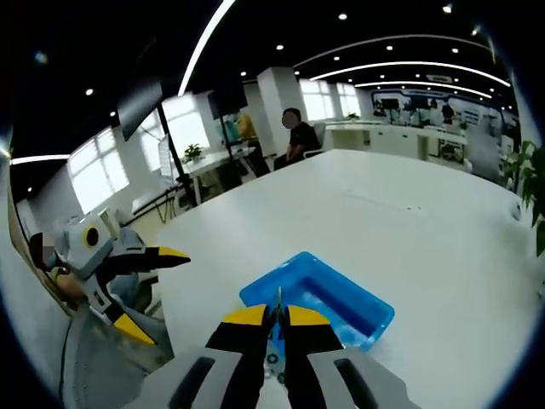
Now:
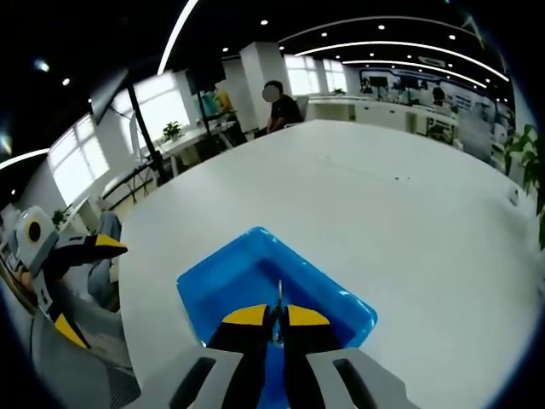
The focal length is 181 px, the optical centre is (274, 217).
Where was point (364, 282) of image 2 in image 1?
[383, 294]
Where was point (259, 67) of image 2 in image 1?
[276, 92]
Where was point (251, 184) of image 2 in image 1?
[285, 214]
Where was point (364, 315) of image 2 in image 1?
[384, 313]
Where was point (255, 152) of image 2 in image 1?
[280, 182]
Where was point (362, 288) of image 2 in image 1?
[382, 298]
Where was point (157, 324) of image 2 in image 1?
[209, 333]
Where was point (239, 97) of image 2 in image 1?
[259, 122]
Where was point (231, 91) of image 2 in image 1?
[252, 117]
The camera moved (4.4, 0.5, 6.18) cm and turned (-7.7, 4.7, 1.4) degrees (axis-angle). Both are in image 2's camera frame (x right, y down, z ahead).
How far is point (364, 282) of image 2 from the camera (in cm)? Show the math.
Match in image 1: (383, 294)
Lens distortion: too large to triangulate
Depth ≈ 18.5 cm
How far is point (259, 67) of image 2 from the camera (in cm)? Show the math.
Match in image 1: (276, 92)
Lens distortion: too large to triangulate
Depth ≈ 268.4 cm
